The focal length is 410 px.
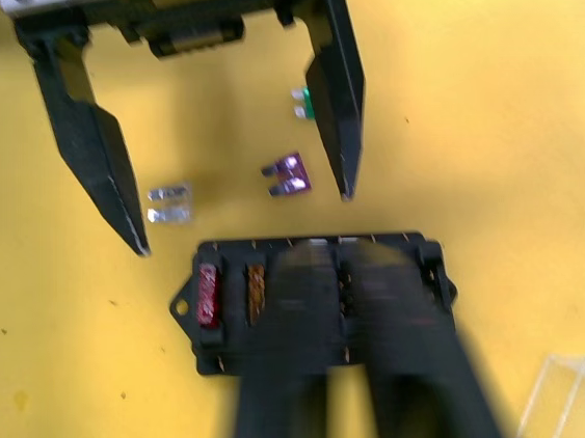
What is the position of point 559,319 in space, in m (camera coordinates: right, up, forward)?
(0.114, -0.043, 0.174)

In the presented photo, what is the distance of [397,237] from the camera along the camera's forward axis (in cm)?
16.4

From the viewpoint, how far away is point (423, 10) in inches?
8.81

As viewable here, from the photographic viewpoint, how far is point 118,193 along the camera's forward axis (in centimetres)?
12.8

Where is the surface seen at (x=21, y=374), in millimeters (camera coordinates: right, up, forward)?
(-103, -59, 159)

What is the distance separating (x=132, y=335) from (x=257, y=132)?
0.10 m

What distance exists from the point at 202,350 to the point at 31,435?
0.07 meters

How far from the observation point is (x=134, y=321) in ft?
0.55

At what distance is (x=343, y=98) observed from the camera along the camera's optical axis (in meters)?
0.14

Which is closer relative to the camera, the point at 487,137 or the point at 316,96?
the point at 316,96

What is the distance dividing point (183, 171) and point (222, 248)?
5.1 centimetres

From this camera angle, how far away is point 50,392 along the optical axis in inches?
6.25

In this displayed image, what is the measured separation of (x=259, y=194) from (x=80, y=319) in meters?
0.09

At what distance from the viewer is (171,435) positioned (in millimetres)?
156

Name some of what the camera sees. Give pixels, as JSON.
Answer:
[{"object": "green fuse", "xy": [310, 104]}]

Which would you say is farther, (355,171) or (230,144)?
(230,144)

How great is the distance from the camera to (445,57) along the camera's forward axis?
0.21 m
